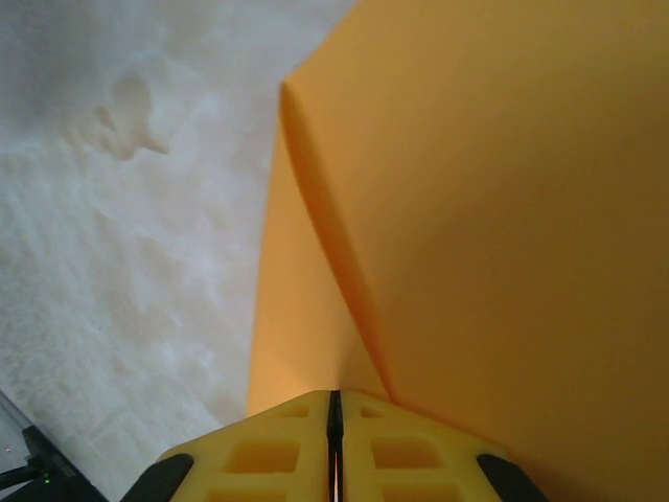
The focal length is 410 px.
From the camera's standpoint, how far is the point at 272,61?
0.097 metres

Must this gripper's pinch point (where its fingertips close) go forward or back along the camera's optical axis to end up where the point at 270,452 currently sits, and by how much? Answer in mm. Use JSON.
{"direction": "back", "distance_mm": 22}

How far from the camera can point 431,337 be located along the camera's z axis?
83 millimetres

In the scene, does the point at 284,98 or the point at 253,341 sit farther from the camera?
the point at 253,341

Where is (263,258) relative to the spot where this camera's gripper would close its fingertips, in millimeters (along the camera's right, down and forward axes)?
(-21, -34, 25)

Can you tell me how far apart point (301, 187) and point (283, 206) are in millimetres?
10

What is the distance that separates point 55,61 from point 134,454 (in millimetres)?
219

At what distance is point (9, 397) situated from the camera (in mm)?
476

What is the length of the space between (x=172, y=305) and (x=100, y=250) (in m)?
0.057

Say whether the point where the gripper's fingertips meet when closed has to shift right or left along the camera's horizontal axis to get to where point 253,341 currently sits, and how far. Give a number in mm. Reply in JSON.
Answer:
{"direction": "left", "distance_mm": 27}

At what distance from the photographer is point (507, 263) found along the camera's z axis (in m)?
0.071

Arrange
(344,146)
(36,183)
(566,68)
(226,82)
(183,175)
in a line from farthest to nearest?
(36,183) → (183,175) → (226,82) → (344,146) → (566,68)

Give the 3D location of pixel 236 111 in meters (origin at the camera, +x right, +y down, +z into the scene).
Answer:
(-0.026, -0.038, 0.109)

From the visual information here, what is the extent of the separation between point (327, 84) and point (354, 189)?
0.077ft

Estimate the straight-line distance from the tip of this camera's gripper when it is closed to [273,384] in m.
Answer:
0.039

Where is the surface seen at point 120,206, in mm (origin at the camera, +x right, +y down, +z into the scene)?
(-86, -20, 165)

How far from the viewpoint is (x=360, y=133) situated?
83 mm

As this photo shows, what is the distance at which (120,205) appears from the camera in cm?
16.5

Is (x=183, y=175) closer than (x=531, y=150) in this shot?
No

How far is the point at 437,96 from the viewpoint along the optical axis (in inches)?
2.85

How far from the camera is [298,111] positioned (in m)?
0.093

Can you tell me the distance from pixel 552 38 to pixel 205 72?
3.40 inches

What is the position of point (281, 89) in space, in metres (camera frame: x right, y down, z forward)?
(-0.013, -0.039, 0.097)

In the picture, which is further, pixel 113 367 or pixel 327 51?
pixel 113 367

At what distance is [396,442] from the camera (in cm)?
7.0

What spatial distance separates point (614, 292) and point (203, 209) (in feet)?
0.363

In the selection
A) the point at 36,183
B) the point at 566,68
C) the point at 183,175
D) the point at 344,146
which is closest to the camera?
the point at 566,68
